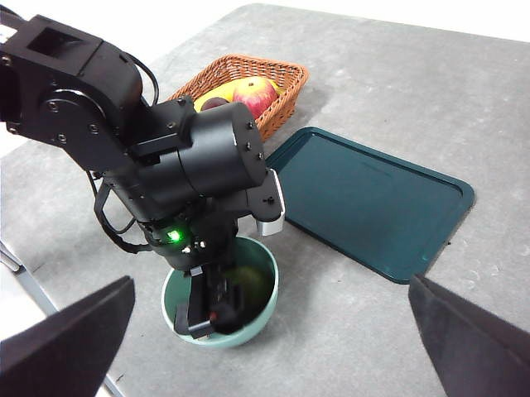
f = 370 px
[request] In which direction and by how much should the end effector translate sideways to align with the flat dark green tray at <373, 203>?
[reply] That's 12.7 centimetres to the right.
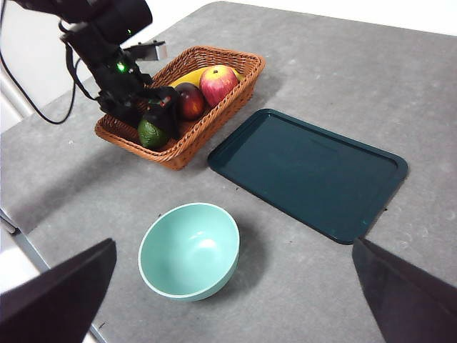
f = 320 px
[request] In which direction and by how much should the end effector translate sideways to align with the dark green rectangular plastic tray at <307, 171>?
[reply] That's 10.8 centimetres to the right.
